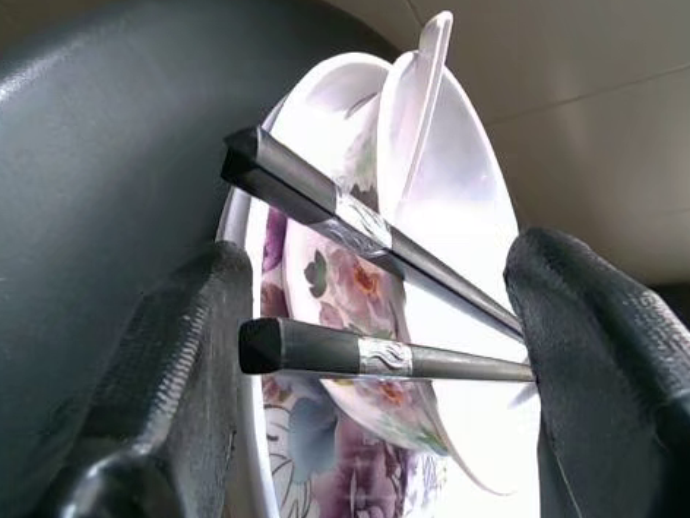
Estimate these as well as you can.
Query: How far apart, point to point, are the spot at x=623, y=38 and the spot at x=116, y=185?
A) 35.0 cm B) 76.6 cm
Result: A
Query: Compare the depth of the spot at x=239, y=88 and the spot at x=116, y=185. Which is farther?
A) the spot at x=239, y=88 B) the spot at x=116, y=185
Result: A
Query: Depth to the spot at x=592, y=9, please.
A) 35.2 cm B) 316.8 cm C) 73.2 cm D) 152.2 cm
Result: A
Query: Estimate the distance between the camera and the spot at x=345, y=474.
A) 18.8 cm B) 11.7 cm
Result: A
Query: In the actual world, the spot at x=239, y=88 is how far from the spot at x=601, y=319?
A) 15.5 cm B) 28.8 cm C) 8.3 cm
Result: A
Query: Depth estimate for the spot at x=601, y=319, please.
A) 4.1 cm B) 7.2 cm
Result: B
